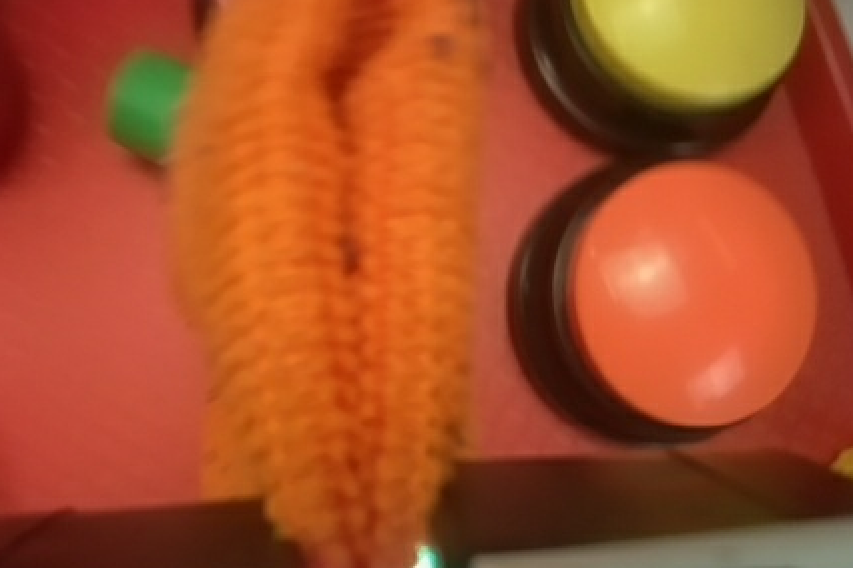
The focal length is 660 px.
- If the camera pans right, will the orange button at (x=692, y=272) drift toward the middle of the frame?
= yes
- Suppose the image is mirrored so that its left and right trade places. Is the red tray at (x=24, y=291) then on the left or right side?
= right
